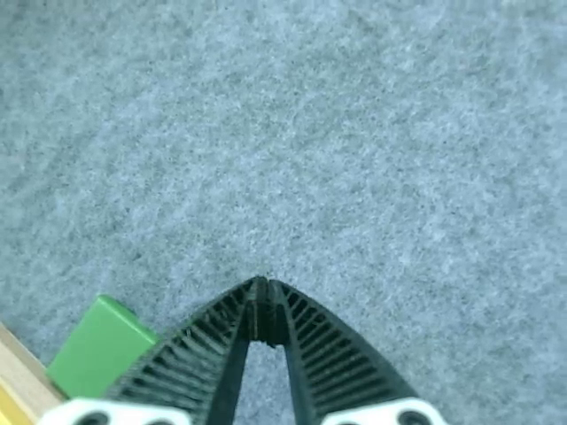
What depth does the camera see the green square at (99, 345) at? I'd say 0.149 m.
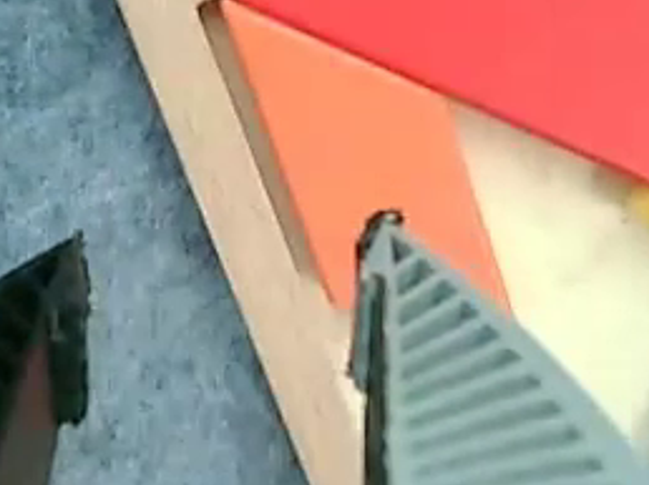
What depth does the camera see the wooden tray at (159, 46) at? I'd say 0.158 m.
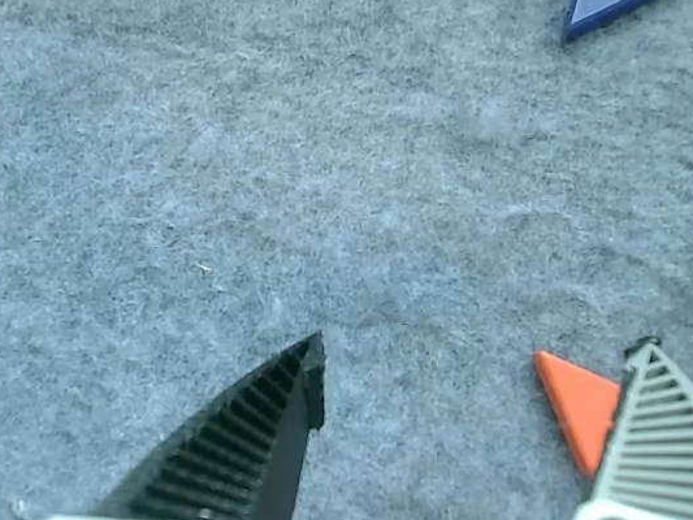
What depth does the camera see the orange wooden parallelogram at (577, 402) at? I'd say 0.154 m.
